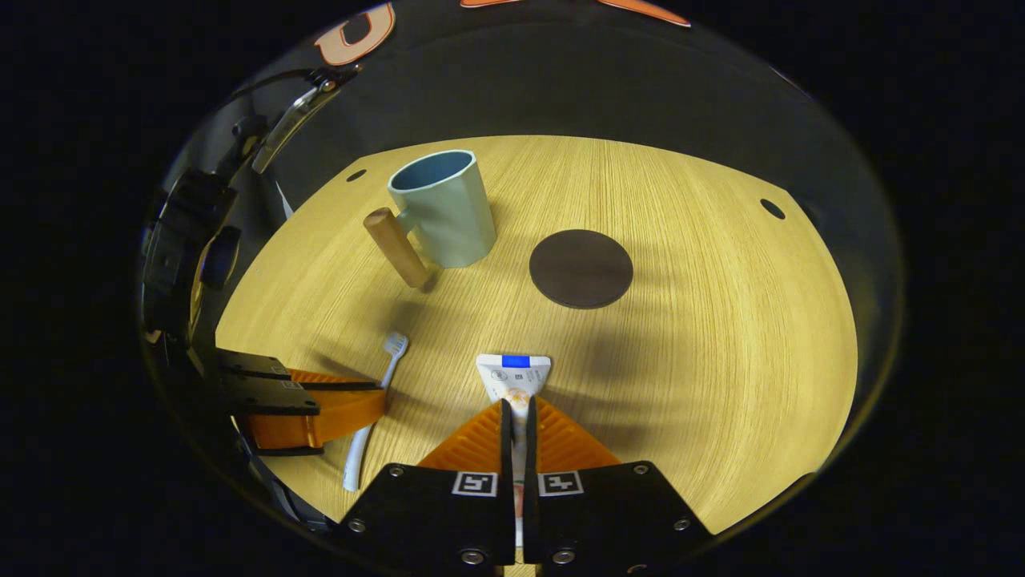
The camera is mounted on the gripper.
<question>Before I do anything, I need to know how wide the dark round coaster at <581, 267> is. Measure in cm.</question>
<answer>about 8.8 centimeters</answer>
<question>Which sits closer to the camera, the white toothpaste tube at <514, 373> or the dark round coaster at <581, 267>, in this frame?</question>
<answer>the white toothpaste tube</answer>
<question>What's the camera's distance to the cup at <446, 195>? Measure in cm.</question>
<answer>about 16.0 centimeters</answer>
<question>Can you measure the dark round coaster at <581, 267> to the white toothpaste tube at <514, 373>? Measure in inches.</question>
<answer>about 4.5 inches</answer>
